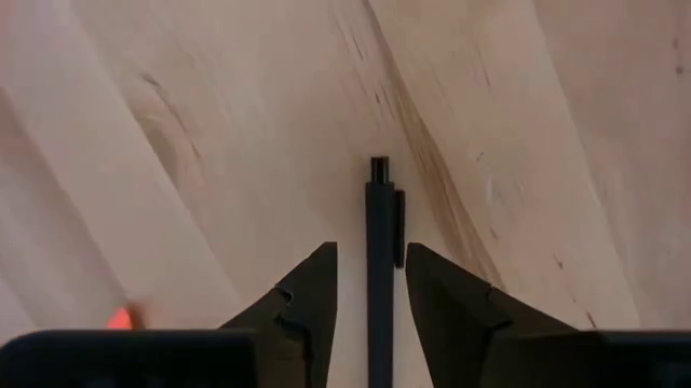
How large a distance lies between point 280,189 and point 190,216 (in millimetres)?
36

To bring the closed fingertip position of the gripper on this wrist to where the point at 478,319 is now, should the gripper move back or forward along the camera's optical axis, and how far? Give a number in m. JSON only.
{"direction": "back", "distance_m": 0.046}

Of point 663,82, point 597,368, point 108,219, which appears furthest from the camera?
point 108,219

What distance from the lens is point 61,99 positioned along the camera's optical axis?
0.124m

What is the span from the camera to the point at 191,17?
115mm

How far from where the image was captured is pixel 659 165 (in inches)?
4.52

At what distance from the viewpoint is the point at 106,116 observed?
0.409 feet

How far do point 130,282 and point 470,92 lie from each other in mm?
145

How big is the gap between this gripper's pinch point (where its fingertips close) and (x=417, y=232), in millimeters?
23

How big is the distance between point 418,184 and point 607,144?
0.205 ft

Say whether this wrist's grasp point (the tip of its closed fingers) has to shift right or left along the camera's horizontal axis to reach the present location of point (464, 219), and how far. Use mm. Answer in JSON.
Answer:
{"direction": "right", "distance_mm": 32}

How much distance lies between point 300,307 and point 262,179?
0.069m

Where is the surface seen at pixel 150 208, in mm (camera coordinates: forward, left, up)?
(131, 72, -4)

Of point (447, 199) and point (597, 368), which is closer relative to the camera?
point (597, 368)

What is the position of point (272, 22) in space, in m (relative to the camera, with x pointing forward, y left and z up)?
(0.114, 0.023, 0.057)

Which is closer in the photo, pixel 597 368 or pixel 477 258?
pixel 597 368

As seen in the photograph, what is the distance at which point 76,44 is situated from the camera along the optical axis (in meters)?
0.120

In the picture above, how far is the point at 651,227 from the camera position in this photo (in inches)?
4.69

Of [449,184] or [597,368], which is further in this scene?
[449,184]

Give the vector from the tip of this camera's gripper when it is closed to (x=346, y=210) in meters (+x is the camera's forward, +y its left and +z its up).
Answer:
(0.016, 0.010, 0.013)

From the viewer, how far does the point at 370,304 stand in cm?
12.9

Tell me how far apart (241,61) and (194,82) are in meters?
0.018

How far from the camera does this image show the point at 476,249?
125 millimetres

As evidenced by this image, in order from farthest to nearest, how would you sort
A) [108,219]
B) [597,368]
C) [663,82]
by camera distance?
[108,219]
[663,82]
[597,368]

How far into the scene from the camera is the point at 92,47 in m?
0.120

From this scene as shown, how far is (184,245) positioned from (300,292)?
0.263ft

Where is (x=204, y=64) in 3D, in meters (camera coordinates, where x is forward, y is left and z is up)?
(0.118, 0.047, 0.045)
